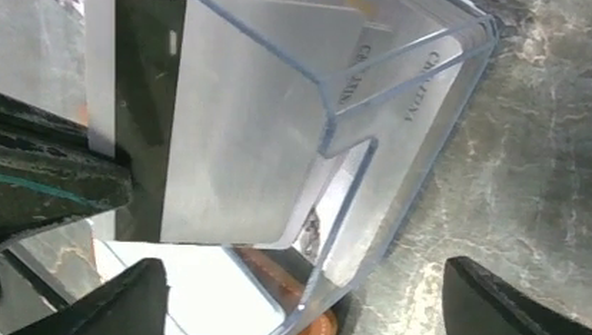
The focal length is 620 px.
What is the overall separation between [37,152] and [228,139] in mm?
43

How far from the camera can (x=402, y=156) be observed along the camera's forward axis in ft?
0.526

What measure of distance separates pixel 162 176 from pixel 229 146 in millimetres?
18

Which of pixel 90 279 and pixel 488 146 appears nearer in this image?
pixel 488 146

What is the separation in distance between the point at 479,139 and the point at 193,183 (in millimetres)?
73

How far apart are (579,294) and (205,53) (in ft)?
0.353

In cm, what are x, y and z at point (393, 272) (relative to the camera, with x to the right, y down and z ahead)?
(3.1, 3.3, 19.3)

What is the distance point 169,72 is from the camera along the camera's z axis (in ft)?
0.449

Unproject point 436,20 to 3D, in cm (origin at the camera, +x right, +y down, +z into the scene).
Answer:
(3.3, -3.4, 14.6)

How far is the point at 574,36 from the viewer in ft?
0.430

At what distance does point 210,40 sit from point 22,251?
37.5 cm

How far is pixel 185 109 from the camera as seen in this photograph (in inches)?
5.64

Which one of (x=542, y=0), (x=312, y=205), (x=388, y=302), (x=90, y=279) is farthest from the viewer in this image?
(x=90, y=279)

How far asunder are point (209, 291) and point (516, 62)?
14.9 cm

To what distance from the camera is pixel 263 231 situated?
175 mm

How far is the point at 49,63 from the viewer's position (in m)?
0.303

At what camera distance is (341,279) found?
7.24 inches

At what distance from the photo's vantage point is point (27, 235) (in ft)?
0.480

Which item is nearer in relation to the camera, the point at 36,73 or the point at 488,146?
the point at 488,146

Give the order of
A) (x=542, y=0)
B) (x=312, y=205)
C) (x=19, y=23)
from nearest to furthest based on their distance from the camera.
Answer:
(x=542, y=0) → (x=312, y=205) → (x=19, y=23)

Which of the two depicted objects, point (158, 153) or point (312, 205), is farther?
point (312, 205)

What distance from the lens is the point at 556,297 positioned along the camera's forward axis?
0.156 m

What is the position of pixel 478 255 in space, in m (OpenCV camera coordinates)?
(0.050, 0.024, 0.168)
